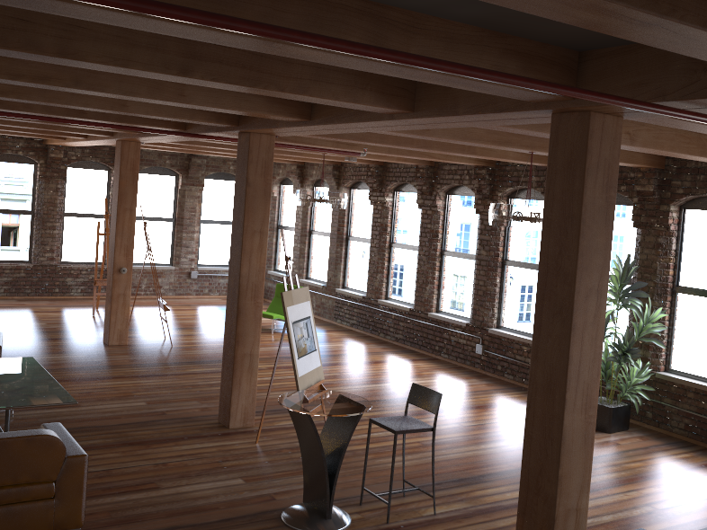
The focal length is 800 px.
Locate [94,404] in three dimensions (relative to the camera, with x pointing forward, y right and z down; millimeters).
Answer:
(8873, -2848, 1537)

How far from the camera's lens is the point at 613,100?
363 cm

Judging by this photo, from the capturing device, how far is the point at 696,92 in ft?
12.2

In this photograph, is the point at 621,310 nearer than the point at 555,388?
No

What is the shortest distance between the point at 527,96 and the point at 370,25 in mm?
1190

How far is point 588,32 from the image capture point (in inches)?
152

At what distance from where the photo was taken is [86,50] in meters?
4.33

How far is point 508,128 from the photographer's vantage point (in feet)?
20.3

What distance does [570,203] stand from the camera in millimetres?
4535

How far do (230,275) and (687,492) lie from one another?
492 centimetres

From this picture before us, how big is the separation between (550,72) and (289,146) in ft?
17.6

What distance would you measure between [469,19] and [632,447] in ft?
21.1

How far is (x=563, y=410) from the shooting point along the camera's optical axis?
4.57 meters

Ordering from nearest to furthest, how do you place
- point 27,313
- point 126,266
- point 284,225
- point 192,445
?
point 192,445, point 126,266, point 27,313, point 284,225

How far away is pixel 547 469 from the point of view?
15.3ft

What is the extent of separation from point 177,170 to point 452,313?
746cm

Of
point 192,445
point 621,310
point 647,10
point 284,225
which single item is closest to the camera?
point 647,10

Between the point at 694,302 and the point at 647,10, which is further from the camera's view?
the point at 694,302

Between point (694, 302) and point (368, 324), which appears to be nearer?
point (694, 302)

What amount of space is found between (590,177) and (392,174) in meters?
9.71

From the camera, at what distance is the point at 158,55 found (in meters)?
4.55

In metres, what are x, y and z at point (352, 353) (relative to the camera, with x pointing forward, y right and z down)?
(12.87, -0.02, 1.42)

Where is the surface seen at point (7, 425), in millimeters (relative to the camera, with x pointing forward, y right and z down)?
(7067, -3029, 1403)
